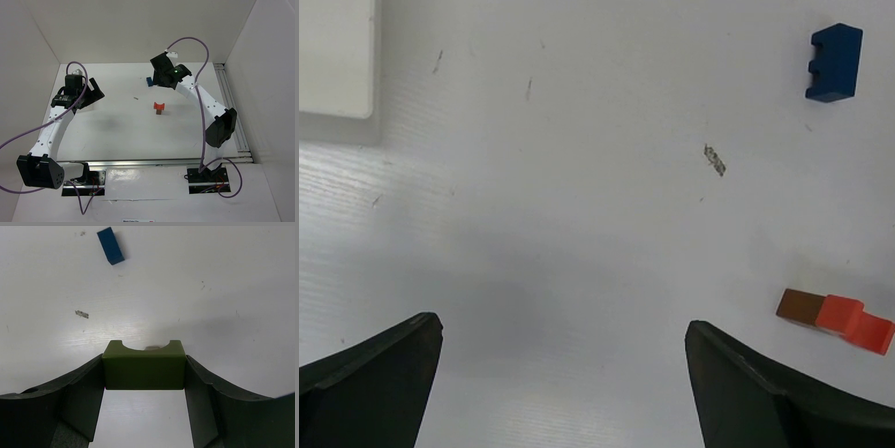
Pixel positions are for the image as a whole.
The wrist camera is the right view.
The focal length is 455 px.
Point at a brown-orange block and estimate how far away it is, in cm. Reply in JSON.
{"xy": [800, 308], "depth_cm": 42.5}
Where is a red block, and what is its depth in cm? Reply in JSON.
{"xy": [853, 322], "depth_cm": 36.6}
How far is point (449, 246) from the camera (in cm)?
32.4
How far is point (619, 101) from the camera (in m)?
0.357
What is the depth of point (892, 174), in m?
0.488
